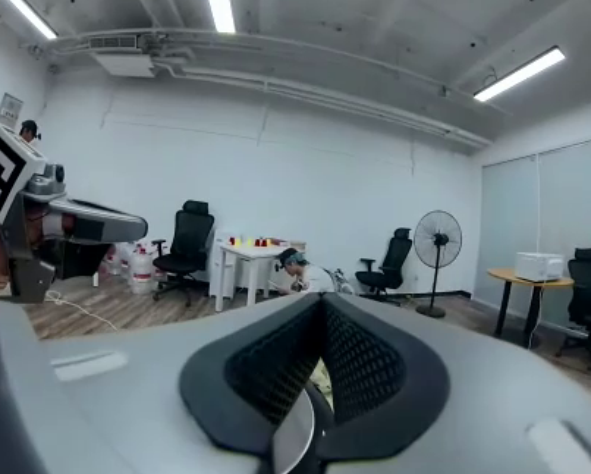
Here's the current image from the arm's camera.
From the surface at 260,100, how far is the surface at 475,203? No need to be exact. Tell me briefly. Looks like 4.3 metres.
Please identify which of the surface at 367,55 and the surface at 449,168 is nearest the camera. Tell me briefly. Closer: the surface at 367,55
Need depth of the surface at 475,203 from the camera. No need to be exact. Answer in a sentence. I'd estimate 3.3 metres.
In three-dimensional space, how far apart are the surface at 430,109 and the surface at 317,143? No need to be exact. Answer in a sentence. The distance is about 2.3 metres.
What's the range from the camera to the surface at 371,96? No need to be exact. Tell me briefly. Estimated at 3.1 metres.
